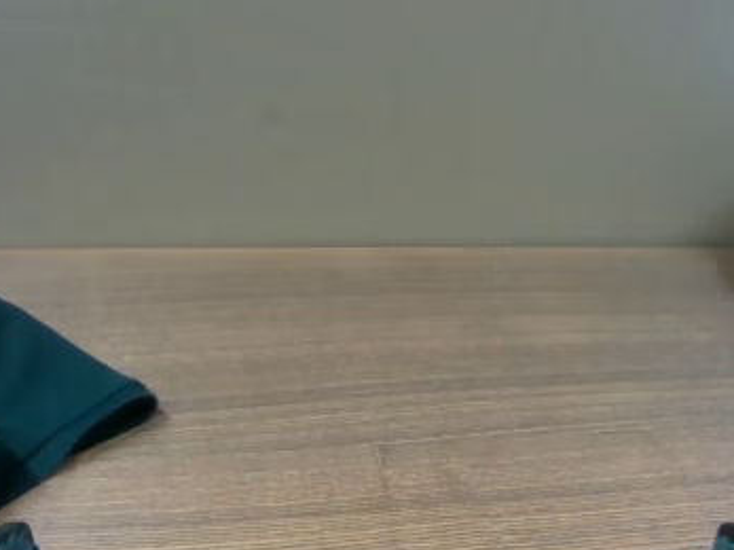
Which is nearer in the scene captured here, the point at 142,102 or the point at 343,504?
the point at 343,504

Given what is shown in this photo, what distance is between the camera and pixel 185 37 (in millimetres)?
536

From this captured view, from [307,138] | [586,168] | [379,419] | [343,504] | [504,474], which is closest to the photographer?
[343,504]

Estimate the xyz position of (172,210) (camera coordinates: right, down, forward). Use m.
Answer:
(-0.168, -0.055, 0.601)

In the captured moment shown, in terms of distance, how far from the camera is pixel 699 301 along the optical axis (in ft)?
1.914

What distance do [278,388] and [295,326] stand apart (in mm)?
78

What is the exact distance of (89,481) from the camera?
34.6 cm

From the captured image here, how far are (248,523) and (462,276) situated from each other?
1.068ft

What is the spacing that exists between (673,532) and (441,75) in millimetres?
392

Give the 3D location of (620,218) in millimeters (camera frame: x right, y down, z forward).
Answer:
(250, -55, 673)

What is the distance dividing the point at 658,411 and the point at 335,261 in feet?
0.962

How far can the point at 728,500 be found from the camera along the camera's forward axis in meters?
0.361

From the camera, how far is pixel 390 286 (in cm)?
57.0

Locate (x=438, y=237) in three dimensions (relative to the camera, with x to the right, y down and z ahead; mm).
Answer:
(68, -34, 653)

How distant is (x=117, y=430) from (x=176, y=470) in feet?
0.164

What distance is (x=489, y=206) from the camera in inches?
25.38

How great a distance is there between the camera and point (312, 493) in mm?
349

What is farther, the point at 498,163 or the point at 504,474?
the point at 498,163

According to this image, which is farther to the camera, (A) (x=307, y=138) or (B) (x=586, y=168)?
(B) (x=586, y=168)

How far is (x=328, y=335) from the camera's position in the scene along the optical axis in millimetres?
492

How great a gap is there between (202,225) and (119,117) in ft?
0.364

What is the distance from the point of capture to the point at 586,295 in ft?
1.908

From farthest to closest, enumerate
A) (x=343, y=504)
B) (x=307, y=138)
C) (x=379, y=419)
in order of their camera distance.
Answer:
(x=307, y=138) > (x=379, y=419) > (x=343, y=504)
